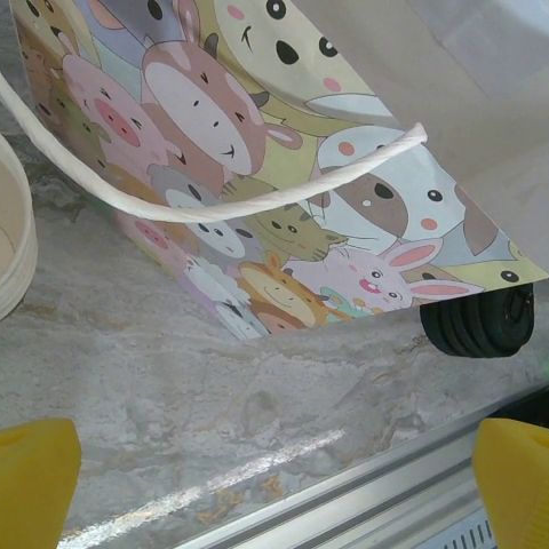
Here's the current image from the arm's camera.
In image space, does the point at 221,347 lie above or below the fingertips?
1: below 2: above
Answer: 2: above
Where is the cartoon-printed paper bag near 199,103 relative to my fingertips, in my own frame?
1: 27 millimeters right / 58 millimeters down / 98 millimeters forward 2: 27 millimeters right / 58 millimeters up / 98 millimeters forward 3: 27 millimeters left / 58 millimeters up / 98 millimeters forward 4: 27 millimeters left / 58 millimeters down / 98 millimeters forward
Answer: 3: 27 millimeters left / 58 millimeters up / 98 millimeters forward
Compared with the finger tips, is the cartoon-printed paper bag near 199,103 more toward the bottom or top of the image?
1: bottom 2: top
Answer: 2: top
